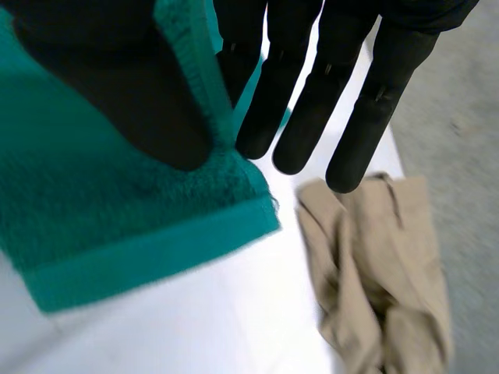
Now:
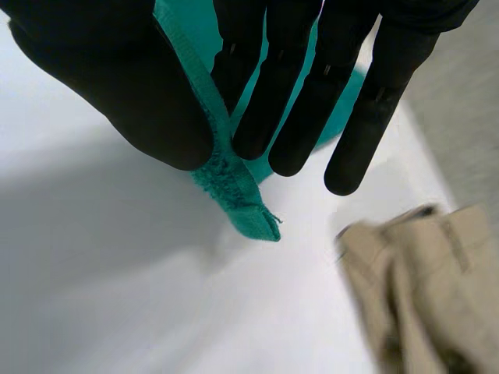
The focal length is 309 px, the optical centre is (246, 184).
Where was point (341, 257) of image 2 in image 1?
[298, 207]
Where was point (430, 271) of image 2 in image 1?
[371, 224]
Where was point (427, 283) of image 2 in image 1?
[367, 234]
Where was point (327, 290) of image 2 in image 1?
[283, 233]
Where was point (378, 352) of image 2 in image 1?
[319, 287]
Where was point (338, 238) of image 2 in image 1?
[298, 191]
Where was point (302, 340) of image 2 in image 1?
[257, 270]
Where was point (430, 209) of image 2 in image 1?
[382, 175]
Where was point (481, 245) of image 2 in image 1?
[417, 207]
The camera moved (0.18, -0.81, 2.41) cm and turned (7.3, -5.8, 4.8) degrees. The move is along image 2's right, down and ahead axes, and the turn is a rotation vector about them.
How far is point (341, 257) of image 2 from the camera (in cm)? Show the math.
Match in image 1: (298, 207)
Lens distortion: small
Without the rotation = (298, 207) rotated by (-7.3, 5.8, -4.8) degrees = (336, 242)
Parallax in y = 242 - 257 = -15 px
Pixels from centre = 242 - 184 = 58 px
Depth = (focal length · move down - pixels from centre · move ahead) / parallax = (309 · (-0.81) - 58 · 2.41) / (-15) = (-250.29 - 139.78) / (-15) = -390.07 / (-15) = 26.0 cm
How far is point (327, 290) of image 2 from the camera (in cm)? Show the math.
Match in image 1: (283, 233)
Lens distortion: small
Without the rotation = (283, 233) rotated by (-7.3, 5.8, -4.8) degrees = (323, 271)
Parallax in y = 271 - 290 = -19 px
Pixels from centre = 271 - 184 = 87 px
Depth = (focal length · move down - pixels from centre · move ahead) / parallax = (309 · (-0.81) - 87 · 2.41) / (-19) = (-250.29 - 209.67) / (-19) = -459.96 / (-19) = 24.2 cm
